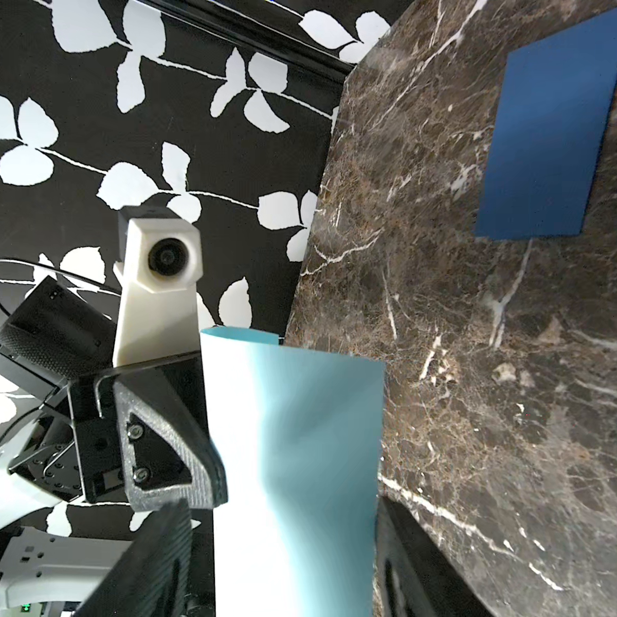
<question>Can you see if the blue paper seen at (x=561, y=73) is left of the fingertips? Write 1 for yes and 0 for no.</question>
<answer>0</answer>
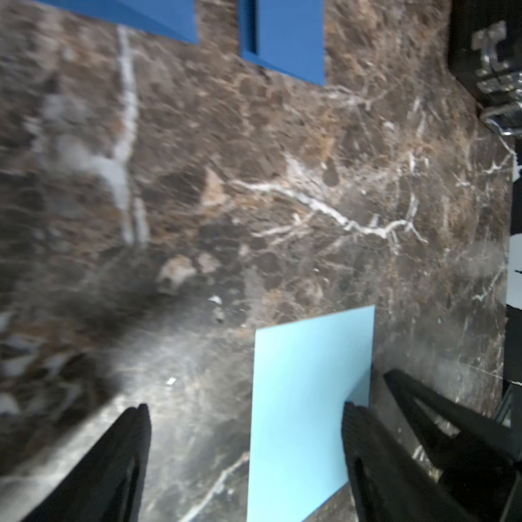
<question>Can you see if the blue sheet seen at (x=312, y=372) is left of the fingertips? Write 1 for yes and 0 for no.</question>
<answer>0</answer>
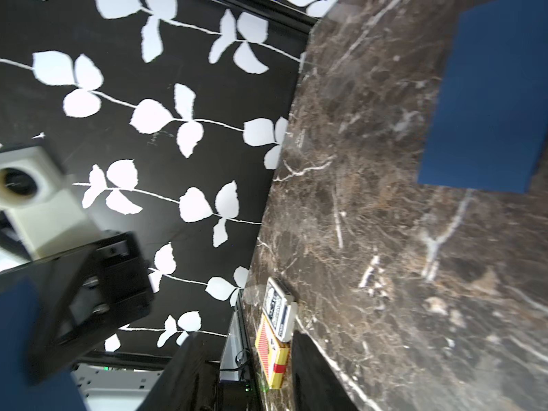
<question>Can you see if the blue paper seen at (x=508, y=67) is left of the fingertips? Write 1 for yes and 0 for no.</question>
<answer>0</answer>
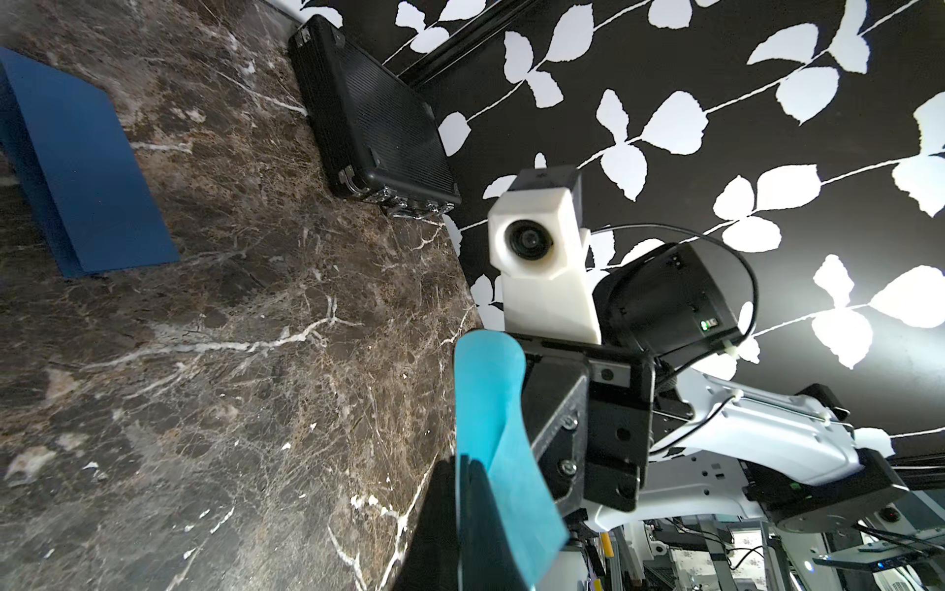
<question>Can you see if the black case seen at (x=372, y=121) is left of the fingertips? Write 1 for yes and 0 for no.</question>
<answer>1</answer>
